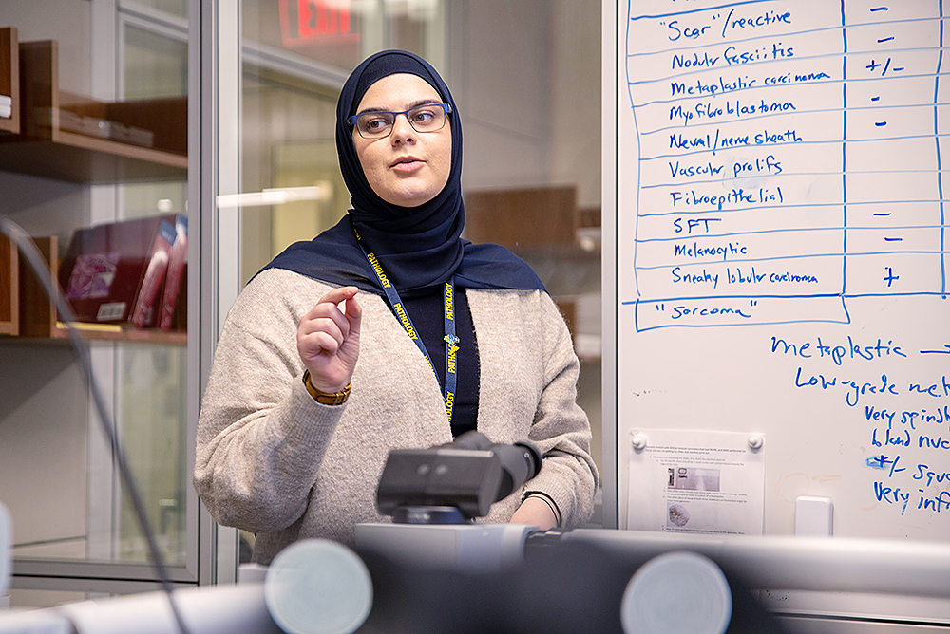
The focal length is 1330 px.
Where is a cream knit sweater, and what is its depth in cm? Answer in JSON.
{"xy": [382, 412], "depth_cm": 171.6}
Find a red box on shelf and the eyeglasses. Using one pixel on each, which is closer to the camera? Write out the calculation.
Red box on shelf: pixel (119, 270), depth ≈ 237.2 cm
Eyeglasses: pixel (389, 120), depth ≈ 177.6 cm
Comparison: 177.6 < 237.2
Answer: eyeglasses
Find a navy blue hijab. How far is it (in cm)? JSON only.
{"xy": [398, 227], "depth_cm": 180.7}
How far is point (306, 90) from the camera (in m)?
2.448
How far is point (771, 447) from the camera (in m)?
1.874
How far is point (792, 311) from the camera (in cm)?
186.9
